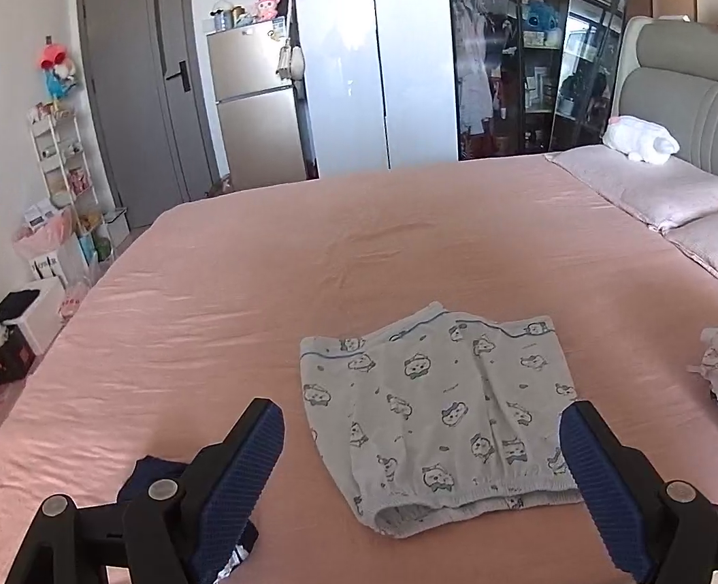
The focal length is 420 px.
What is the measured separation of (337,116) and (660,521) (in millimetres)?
2124

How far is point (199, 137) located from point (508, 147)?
1903 mm

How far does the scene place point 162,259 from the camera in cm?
108.3

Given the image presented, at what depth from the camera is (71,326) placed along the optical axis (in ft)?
2.821

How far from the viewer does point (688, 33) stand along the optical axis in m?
0.873

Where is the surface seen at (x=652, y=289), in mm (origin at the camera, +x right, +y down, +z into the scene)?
(540, -4, 637)

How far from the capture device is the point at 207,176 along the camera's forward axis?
2590 millimetres

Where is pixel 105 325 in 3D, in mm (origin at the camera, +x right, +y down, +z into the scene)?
(-592, 75, 841)

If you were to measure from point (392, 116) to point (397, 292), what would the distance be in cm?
147.6

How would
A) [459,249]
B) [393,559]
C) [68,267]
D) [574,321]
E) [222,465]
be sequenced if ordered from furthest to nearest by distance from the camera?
[68,267]
[459,249]
[574,321]
[393,559]
[222,465]

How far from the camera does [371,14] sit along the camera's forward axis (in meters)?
1.679

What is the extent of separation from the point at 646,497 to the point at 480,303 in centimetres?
66.0

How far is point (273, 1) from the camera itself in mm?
1764

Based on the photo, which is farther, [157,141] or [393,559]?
[157,141]

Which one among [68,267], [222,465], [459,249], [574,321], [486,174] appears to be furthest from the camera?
[68,267]

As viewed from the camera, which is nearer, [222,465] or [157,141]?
[222,465]

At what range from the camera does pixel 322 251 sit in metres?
0.967

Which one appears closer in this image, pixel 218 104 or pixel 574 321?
pixel 574 321

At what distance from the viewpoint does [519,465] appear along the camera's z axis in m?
0.410

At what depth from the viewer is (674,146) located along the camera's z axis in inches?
38.01

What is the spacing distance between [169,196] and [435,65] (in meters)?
1.933

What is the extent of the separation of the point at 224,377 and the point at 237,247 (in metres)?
0.496

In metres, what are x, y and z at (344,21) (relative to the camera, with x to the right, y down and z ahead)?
(-0.113, -1.282, 1.698)
